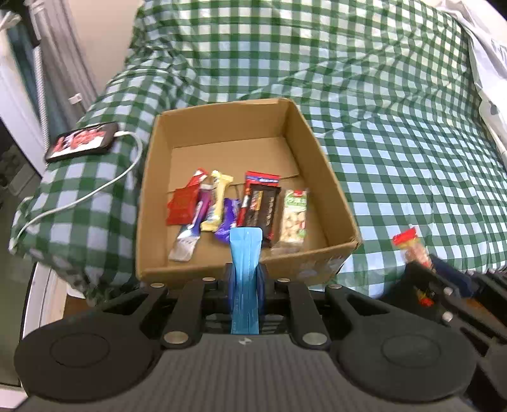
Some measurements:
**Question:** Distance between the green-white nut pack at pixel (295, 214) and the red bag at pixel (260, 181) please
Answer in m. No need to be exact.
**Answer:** 0.11 meters

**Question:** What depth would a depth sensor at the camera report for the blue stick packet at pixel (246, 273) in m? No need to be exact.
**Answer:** 0.14 meters

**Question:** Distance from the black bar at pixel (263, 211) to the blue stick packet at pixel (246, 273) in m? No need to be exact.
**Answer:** 0.24 meters

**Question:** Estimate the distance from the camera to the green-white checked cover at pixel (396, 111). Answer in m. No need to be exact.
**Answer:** 0.61 meters

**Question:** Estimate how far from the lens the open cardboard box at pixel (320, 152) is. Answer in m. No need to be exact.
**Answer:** 0.36 meters

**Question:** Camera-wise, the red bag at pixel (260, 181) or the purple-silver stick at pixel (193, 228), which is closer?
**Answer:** the purple-silver stick

